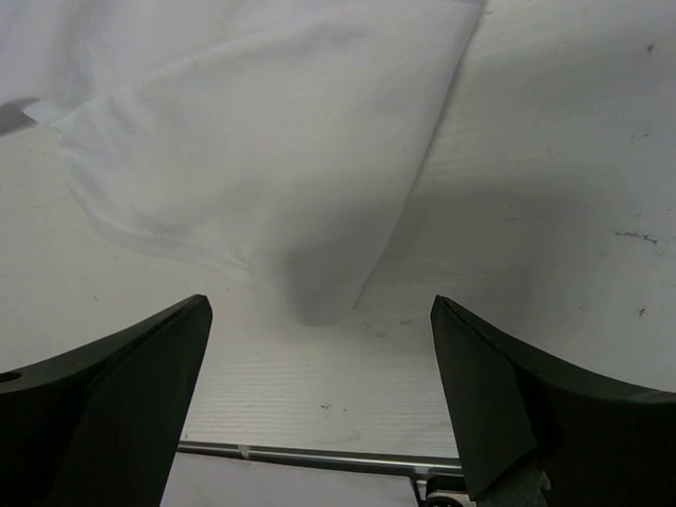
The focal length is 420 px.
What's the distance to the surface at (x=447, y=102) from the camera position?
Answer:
The depth is 14.8 centimetres.
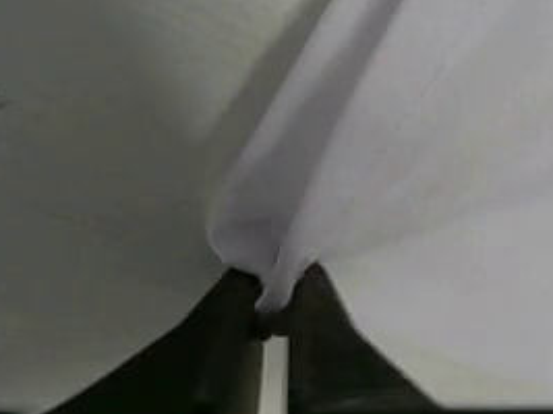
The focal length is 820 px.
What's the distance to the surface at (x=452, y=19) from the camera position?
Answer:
The depth is 12.0 centimetres.
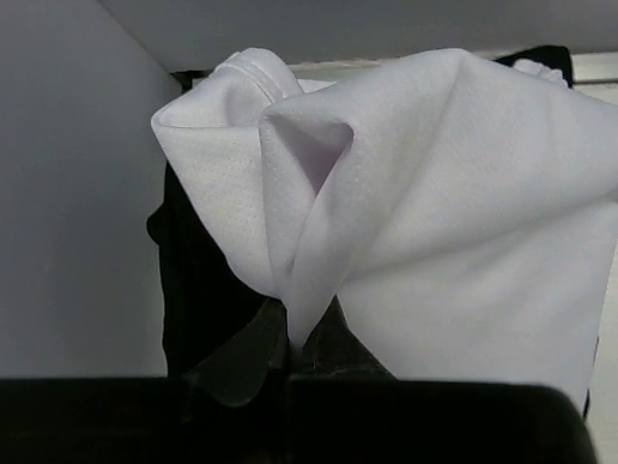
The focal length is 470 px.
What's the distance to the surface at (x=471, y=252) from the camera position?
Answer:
The depth is 15.3 centimetres.
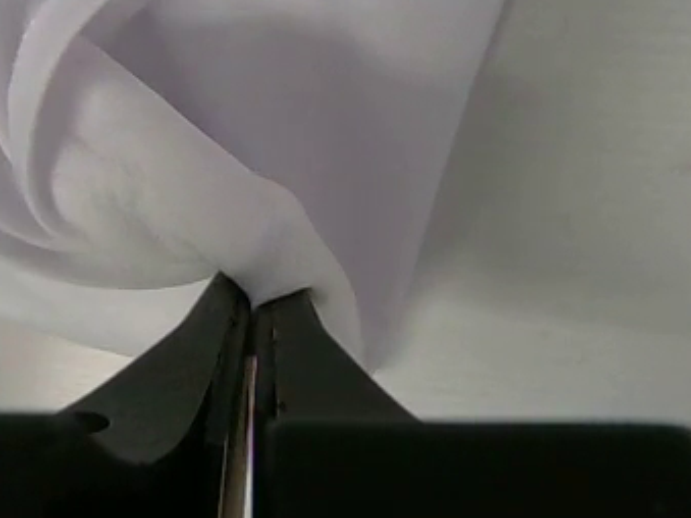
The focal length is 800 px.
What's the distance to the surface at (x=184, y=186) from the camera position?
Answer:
The depth is 13.7 centimetres.
